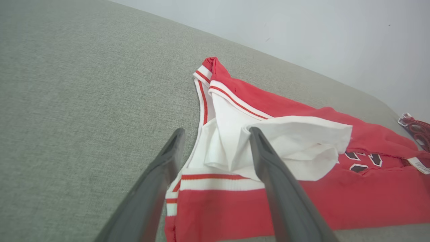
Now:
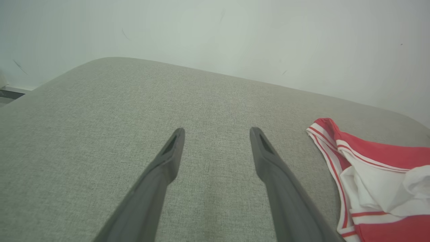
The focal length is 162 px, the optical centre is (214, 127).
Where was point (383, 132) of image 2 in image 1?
[356, 110]
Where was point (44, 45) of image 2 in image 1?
out of view
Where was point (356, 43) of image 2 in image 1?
[346, 16]
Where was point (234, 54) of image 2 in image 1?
[215, 8]
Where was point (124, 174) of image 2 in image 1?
[36, 130]
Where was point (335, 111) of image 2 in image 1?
[313, 84]
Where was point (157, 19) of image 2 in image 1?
out of view
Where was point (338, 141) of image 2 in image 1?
moved
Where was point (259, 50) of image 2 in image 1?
[243, 8]
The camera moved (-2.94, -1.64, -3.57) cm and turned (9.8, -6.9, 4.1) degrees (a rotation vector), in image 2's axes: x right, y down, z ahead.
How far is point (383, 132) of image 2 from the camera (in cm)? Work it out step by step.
Same point in image 1: (356, 110)
Lens distortion: too large to triangulate
Depth by eye ≈ 33.4 cm
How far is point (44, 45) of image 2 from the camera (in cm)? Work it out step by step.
Same point in image 1: out of view, so can't triangulate
Depth by eye ≈ 54.3 cm
